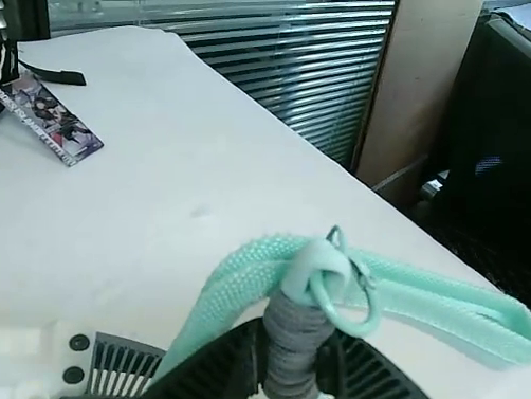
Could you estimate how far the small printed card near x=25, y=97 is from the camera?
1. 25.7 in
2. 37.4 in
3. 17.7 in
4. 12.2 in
3.
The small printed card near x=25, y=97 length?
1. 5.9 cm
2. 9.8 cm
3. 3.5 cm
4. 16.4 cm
2.
